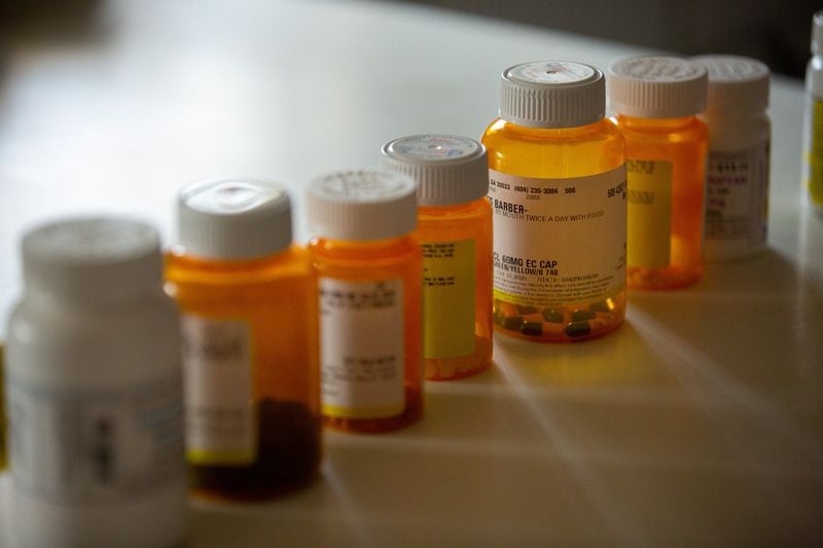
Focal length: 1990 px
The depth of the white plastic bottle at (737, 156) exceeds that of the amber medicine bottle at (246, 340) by 22.4 centimetres.
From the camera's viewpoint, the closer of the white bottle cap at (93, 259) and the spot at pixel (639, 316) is the white bottle cap at (93, 259).
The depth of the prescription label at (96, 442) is 56.6 centimetres.
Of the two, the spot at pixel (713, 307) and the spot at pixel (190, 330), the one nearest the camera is the spot at pixel (190, 330).
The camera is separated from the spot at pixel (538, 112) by 72.8 centimetres.
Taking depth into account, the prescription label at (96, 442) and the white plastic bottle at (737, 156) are 36.0 centimetres apart.
